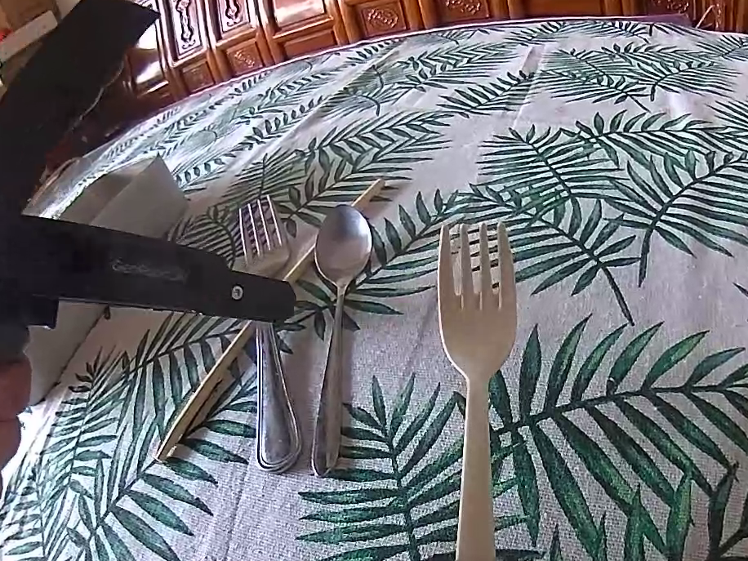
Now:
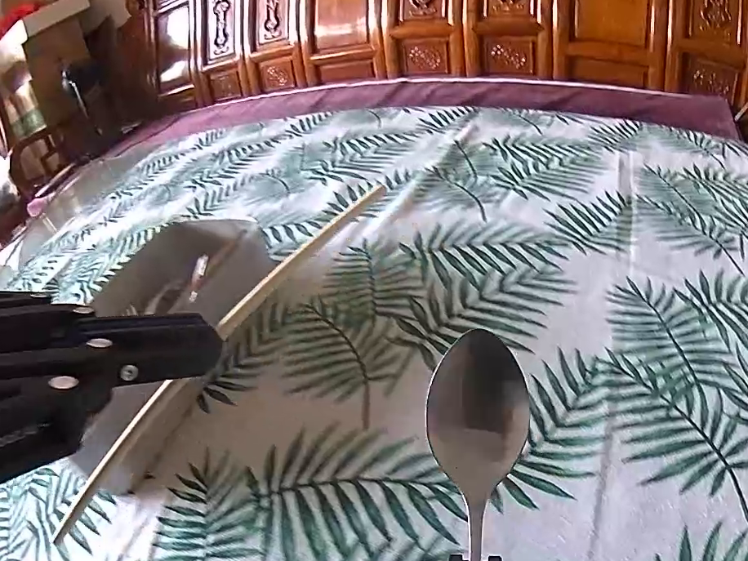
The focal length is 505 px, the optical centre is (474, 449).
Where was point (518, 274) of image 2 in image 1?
[395, 146]
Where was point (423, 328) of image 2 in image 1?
[294, 206]
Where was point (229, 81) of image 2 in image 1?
[200, 72]
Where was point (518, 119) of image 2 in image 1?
[440, 39]
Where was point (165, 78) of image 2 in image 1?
[140, 80]
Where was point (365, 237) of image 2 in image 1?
[267, 152]
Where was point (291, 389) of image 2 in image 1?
hidden
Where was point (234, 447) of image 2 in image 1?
[120, 339]
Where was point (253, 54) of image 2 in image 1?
[219, 42]
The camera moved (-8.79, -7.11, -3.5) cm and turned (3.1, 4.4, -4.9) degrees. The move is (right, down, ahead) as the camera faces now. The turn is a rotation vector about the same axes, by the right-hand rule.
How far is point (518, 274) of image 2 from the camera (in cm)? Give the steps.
Match in image 1: (395, 146)
Lens distortion: too large to triangulate
Estimated depth ≈ 33.1 cm
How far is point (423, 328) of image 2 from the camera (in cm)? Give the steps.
Match in image 1: (294, 206)
Lens distortion: too large to triangulate
Estimated depth ≈ 30.6 cm
